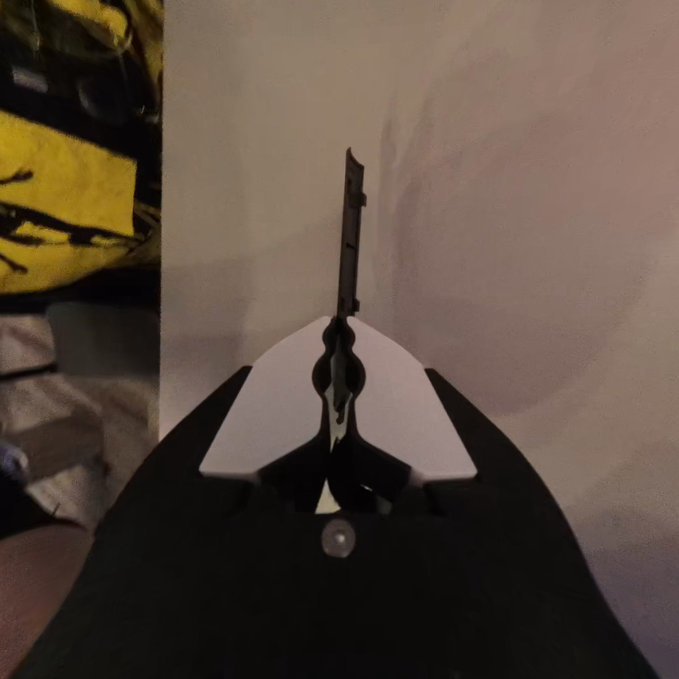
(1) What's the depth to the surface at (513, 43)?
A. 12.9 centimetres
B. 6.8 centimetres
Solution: A
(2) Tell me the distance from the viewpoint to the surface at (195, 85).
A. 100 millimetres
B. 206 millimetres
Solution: B
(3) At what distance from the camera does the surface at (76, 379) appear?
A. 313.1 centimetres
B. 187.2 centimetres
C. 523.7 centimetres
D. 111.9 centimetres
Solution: B
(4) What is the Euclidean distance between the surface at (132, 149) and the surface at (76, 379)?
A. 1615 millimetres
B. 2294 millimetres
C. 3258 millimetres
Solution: B
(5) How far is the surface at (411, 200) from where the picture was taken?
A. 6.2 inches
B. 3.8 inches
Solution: A
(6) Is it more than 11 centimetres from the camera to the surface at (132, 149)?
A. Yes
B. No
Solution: A
